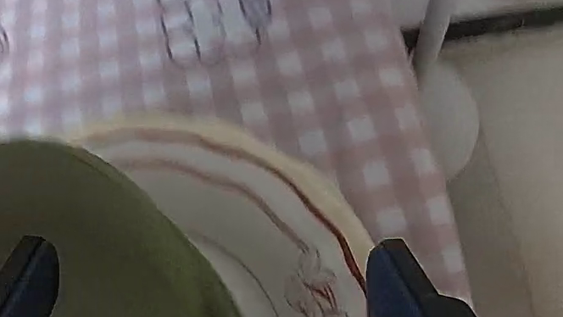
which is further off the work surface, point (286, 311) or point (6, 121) The one that's higher is point (286, 311).
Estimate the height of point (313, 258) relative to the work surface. Point (313, 258) is 5.1cm above the work surface.
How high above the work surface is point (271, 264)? Measured up from the work surface, point (271, 264) is at 4.1cm.
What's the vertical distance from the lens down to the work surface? The lens's height over the work surface is 22.3cm.
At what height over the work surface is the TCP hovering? The fingertips are 9.5cm off the work surface.
